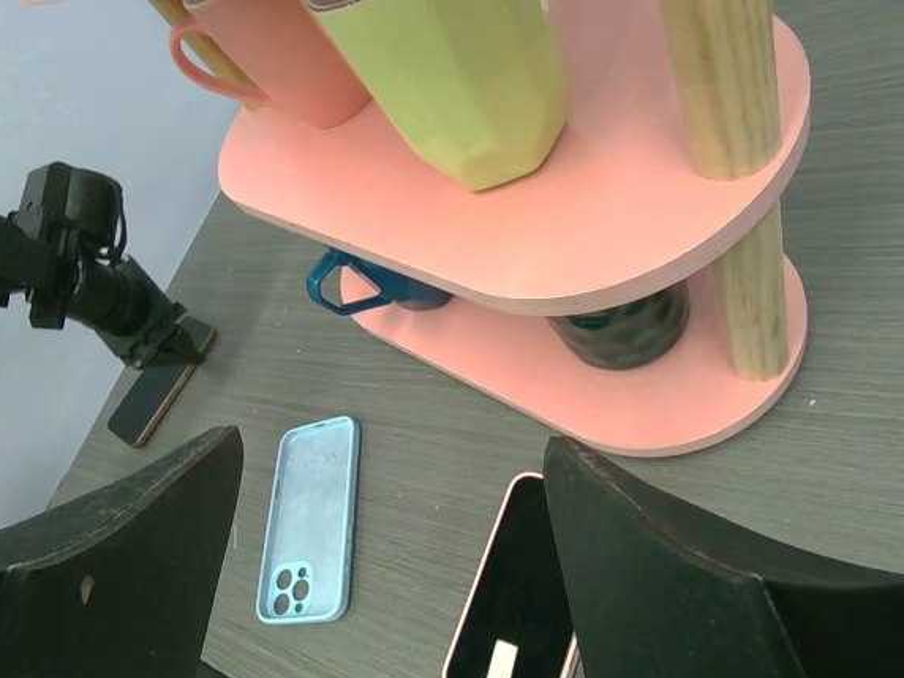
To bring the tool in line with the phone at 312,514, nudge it left.
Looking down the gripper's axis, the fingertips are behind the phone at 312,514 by 6.2 in.
